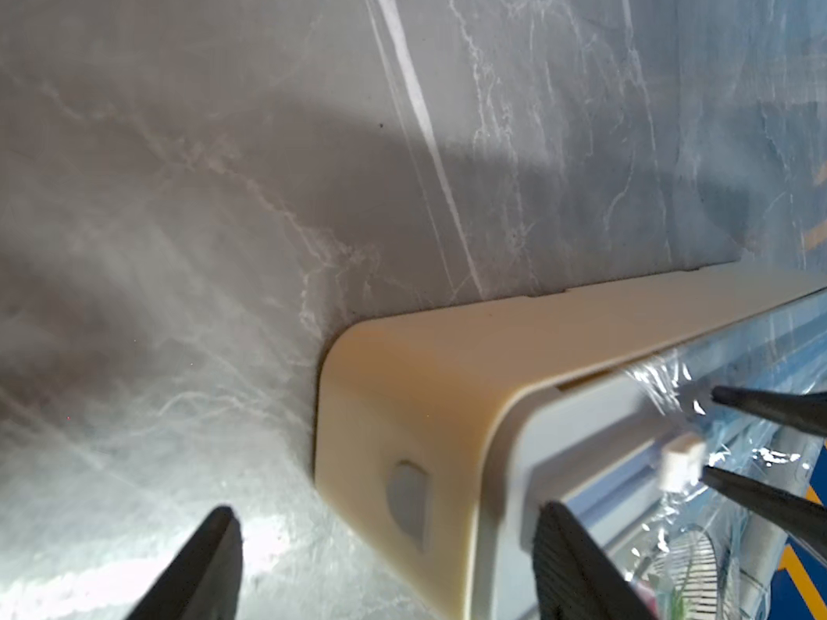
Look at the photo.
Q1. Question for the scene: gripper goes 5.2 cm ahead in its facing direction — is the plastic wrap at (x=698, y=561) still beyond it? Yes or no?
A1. Yes.

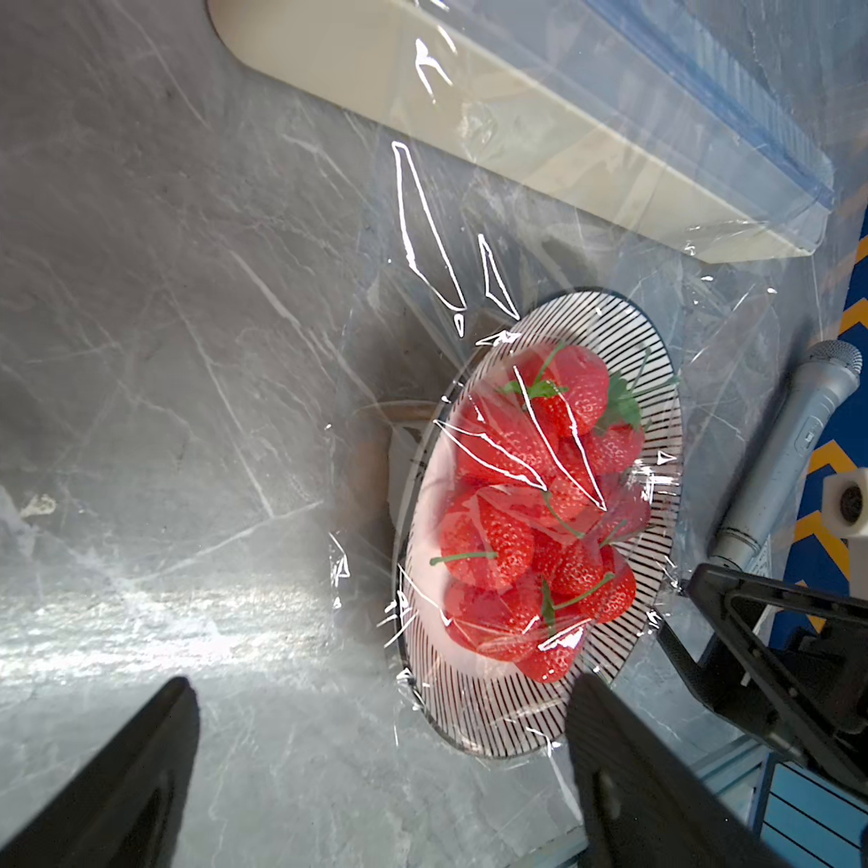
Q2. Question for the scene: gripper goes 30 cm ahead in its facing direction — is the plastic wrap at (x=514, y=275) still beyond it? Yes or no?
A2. No.

